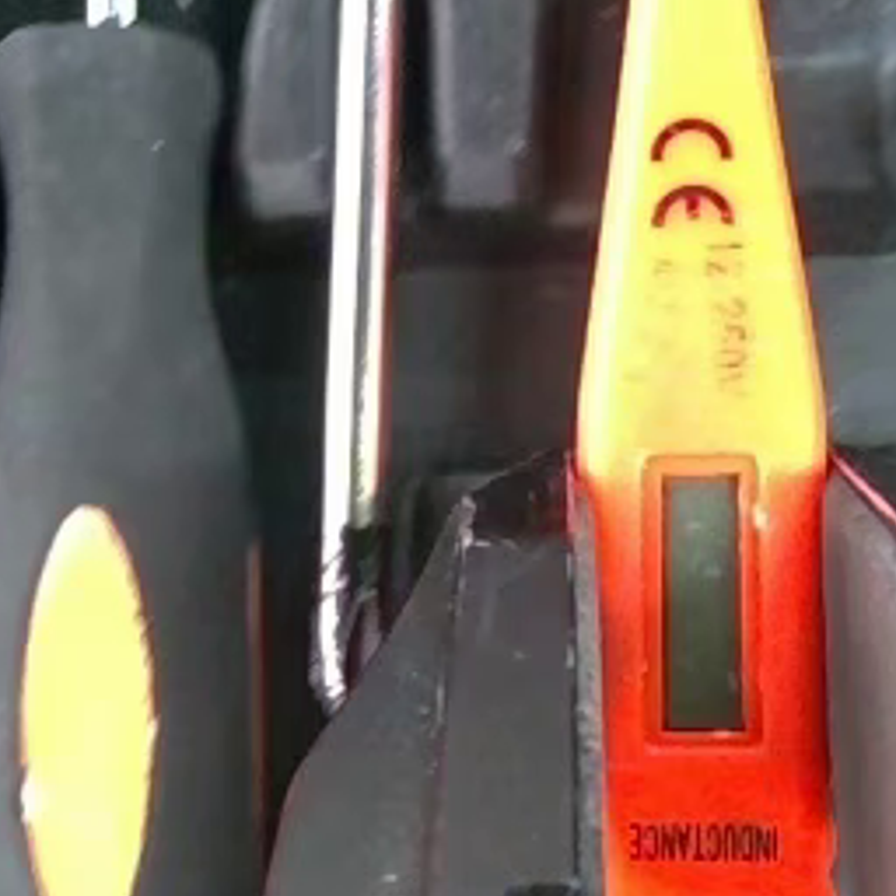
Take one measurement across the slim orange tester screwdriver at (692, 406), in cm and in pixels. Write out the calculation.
Actual size ≈ 1.6 cm
Edge pixels: (580, 409), (825, 404)
Apparent size = √((825 - 580)² + (409 - 404)²) = 245 px
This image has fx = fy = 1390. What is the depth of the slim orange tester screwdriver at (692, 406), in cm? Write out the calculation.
Distance from the camera = focal length · actual size / apparent size = 1390 · 1.6 / 245 = 9.1 cm
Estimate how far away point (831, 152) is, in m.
0.11
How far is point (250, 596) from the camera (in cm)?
10.5
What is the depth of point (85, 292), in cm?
10.1
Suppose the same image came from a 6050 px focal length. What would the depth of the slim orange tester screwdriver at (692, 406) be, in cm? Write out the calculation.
Distance from the camera = focal length · actual size / apparent size = 6050 · 1.6 / 245 = 39.5 cm
